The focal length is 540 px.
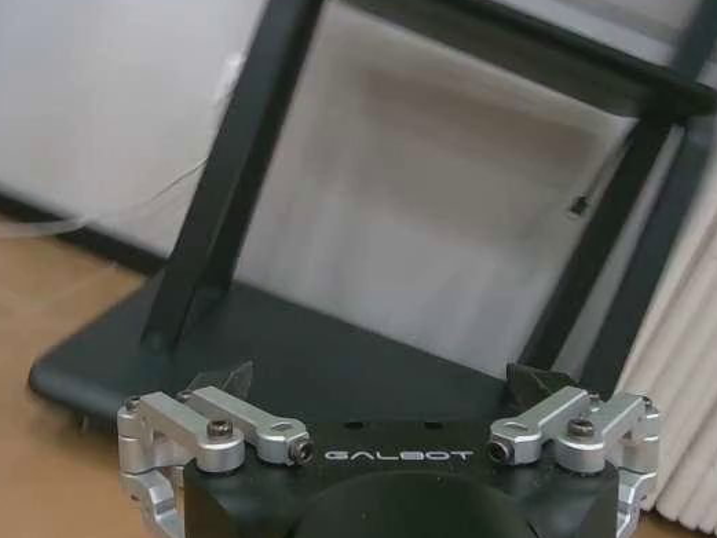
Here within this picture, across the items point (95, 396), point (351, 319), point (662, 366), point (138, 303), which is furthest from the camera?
point (351, 319)

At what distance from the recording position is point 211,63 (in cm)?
89.3

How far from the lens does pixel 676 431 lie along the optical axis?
819 millimetres

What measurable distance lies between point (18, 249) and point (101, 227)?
5.41 inches

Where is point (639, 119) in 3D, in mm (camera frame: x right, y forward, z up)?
(402, 765, 216)

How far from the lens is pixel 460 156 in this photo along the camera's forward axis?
89.7cm

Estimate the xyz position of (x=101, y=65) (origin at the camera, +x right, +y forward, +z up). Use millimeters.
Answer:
(-447, 912, 353)

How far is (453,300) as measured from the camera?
3.161ft

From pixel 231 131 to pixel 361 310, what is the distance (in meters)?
0.453

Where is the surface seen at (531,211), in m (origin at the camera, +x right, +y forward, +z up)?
(0.292, 0.910, 0.098)

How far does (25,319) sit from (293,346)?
37.8 cm

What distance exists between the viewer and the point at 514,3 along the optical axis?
82.4 cm

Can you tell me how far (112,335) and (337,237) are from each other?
428 millimetres

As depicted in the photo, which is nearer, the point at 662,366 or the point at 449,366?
the point at 662,366

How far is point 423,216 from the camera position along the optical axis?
36.60 inches

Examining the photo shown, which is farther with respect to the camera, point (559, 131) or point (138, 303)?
point (559, 131)

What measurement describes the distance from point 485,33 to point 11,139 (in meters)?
0.854

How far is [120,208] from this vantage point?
977mm

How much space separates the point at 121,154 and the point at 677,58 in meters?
0.896

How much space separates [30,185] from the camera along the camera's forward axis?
3.227 feet

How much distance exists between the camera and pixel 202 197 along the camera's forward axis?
635 millimetres

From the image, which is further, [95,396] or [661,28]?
[661,28]

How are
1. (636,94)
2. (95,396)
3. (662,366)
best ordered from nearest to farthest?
(95,396), (636,94), (662,366)
